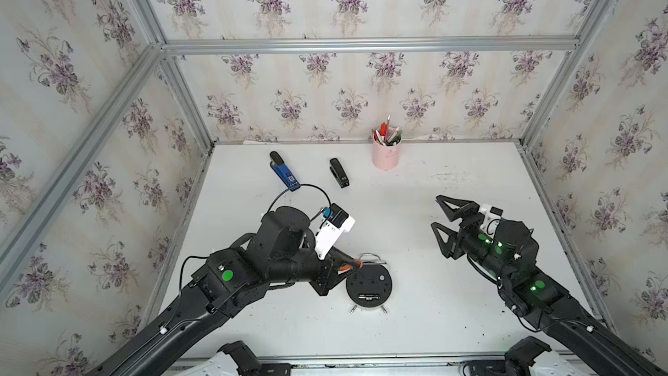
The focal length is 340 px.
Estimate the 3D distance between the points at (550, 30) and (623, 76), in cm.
23.5
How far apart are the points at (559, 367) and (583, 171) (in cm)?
61.3
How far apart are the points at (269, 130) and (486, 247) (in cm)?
86.9
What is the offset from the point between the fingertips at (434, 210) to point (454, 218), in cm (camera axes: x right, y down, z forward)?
1.9, 0.6, -8.9
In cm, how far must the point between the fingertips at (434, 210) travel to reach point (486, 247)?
14.6
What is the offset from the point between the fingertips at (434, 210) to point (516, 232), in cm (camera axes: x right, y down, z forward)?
9.8, 1.8, -18.3
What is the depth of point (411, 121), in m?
1.216
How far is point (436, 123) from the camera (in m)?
1.225
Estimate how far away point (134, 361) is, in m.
0.403
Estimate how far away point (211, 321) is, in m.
0.439
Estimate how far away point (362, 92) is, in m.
1.121
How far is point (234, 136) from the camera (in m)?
1.250
